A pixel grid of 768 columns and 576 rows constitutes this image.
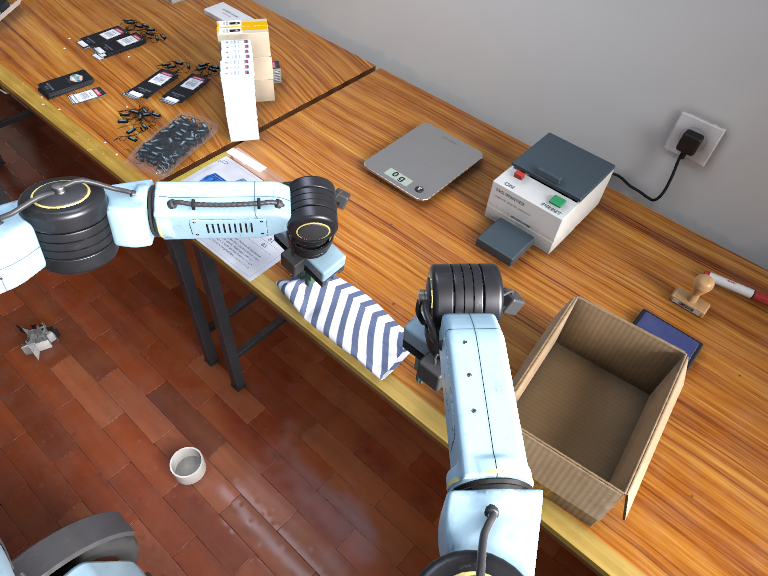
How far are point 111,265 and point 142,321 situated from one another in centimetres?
28.4

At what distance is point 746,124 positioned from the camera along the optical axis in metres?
1.022

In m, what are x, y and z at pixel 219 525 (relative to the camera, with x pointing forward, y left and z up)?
(1.451, 0.417, -0.602)

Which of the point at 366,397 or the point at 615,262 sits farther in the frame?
the point at 366,397

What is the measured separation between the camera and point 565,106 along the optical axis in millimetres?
1240

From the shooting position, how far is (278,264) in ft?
3.366

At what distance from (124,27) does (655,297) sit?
1.463m

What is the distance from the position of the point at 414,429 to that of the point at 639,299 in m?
0.823

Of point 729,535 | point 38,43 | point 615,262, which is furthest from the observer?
point 38,43

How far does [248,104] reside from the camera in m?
1.182

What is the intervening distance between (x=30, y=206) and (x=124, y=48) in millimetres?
979

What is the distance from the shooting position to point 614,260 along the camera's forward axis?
1.084 metres

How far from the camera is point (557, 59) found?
1192mm

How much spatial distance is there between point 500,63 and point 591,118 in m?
0.241

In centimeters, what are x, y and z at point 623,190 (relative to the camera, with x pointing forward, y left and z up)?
(126.0, -52.7, 21.5)

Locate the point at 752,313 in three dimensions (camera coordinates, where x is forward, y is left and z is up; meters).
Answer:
(1.021, -0.657, -0.045)

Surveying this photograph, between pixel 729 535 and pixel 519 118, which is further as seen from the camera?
pixel 519 118

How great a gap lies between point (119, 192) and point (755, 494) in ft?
3.128

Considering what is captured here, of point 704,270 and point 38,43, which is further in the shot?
point 38,43

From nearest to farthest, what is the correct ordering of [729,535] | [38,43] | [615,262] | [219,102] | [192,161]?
[729,535] < [615,262] < [192,161] < [219,102] < [38,43]

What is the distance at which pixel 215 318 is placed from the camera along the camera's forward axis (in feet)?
4.686

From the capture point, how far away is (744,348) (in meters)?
0.970

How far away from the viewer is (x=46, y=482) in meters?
1.492
